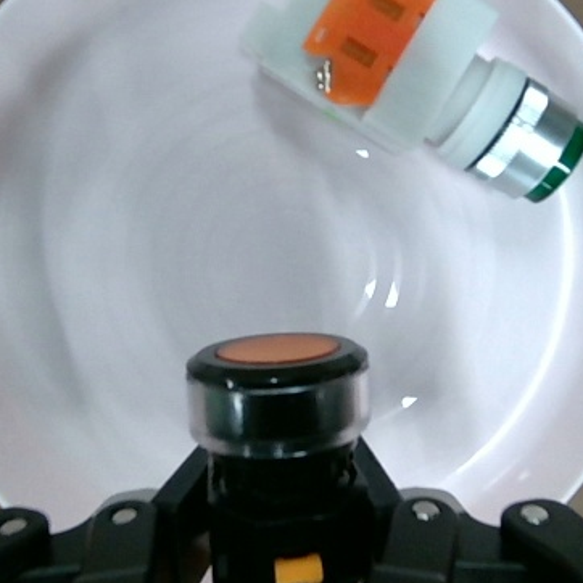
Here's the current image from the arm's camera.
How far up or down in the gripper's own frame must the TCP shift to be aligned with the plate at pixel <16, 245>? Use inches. 2.2 inches up.
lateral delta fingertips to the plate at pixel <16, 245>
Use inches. 2.8 inches to the left.
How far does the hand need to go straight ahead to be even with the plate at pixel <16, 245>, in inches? About 0.3 inches.
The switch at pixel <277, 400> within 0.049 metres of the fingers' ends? No.
